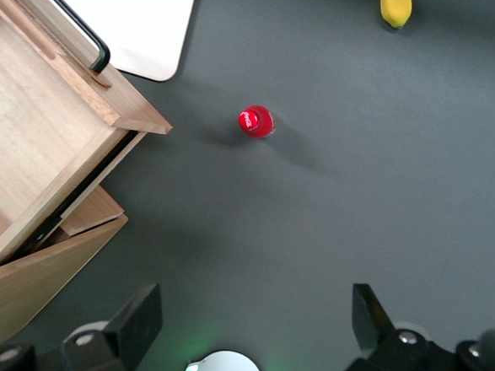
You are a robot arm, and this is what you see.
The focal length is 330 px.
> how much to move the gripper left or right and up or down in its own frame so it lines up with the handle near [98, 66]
The gripper should go 19.2 cm left and 15.3 cm up.
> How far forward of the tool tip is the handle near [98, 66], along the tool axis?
Something like 23.4 cm.
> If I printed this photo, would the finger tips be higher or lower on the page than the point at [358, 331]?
In the photo, the finger tips appear higher than the point at [358, 331].
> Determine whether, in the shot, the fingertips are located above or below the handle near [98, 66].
In the shot, the fingertips are below the handle near [98, 66].
